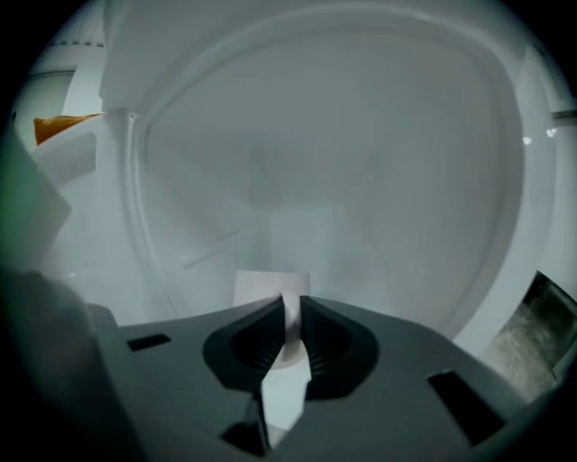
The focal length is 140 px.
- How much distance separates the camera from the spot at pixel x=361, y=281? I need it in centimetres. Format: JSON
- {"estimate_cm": 24.1}
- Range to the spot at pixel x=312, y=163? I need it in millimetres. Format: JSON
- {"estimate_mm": 224}
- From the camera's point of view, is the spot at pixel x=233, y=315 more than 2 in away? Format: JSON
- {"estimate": true}
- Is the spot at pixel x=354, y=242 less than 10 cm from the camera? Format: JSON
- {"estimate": false}
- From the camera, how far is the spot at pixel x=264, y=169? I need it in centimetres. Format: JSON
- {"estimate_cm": 23.0}
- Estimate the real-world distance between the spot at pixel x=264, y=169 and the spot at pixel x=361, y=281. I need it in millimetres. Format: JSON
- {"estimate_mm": 281}
